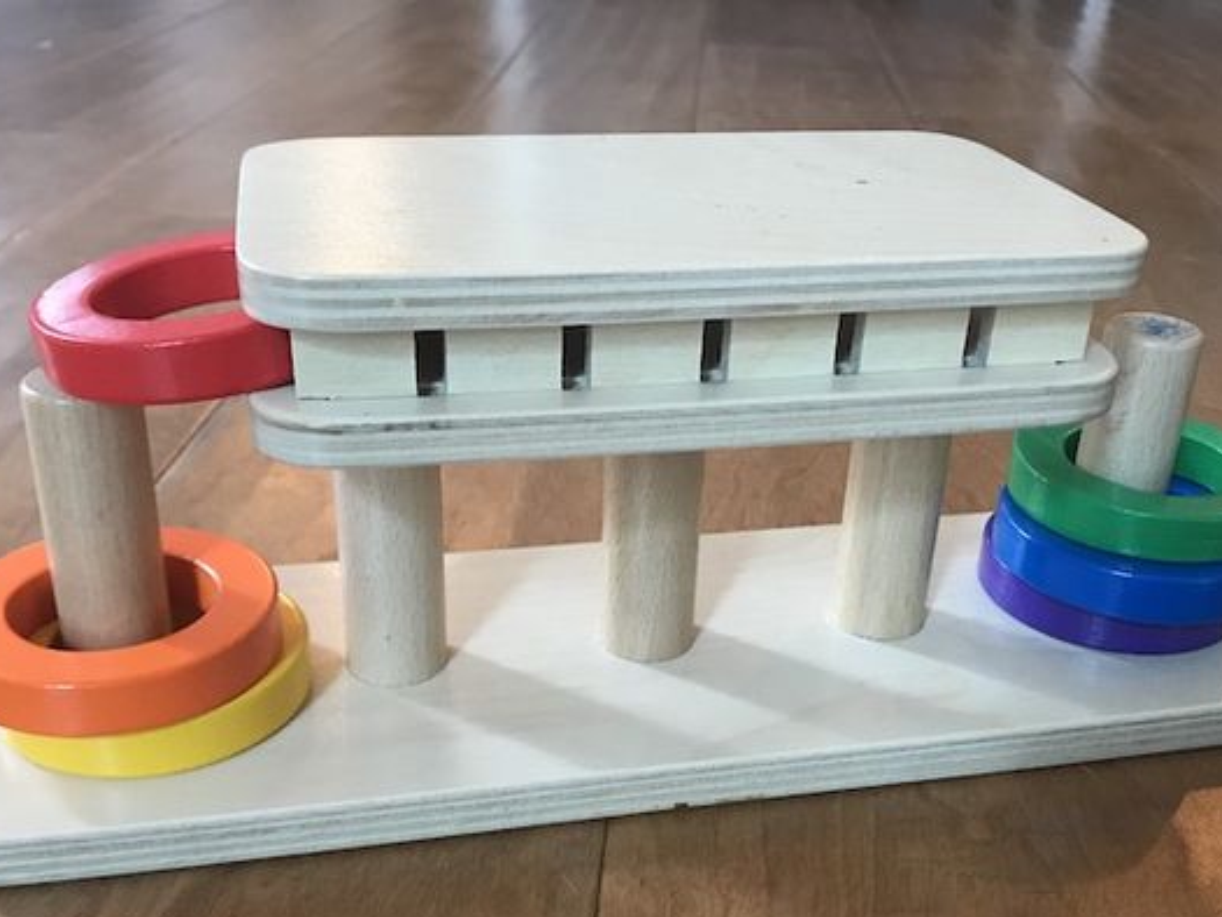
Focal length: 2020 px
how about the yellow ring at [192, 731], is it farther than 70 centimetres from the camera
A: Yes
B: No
B: No

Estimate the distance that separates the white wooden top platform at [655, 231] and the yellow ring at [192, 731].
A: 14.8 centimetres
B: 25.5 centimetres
A: 14.8 centimetres

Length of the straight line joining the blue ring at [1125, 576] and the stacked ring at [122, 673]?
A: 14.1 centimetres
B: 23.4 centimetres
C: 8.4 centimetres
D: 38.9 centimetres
B: 23.4 centimetres

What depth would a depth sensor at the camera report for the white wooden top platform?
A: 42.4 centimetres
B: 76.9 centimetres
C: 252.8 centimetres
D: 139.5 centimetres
A: 42.4 centimetres

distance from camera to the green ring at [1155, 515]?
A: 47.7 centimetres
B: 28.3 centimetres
A: 47.7 centimetres

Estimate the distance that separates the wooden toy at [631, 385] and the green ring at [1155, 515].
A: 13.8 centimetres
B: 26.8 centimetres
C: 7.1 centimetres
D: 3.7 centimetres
A: 13.8 centimetres

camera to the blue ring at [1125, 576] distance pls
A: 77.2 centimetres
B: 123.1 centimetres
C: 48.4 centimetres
C: 48.4 centimetres

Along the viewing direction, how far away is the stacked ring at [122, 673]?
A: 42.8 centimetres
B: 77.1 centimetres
A: 42.8 centimetres

